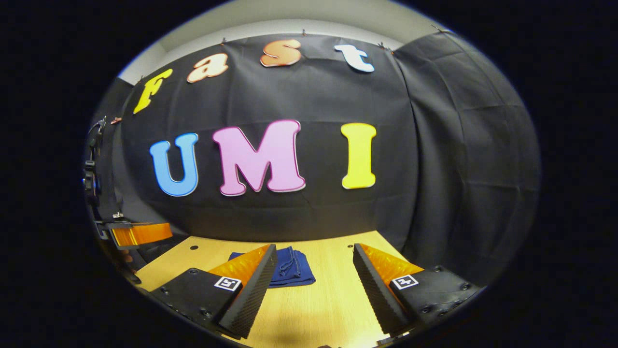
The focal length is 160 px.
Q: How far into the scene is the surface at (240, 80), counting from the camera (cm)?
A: Around 54.2 cm.
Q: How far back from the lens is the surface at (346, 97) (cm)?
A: Around 61.1 cm.
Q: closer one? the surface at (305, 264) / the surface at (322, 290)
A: The surface at (322, 290).
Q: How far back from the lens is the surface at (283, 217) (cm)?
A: Around 65.5 cm.
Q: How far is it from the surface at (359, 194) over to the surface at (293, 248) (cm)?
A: Around 42.0 cm.
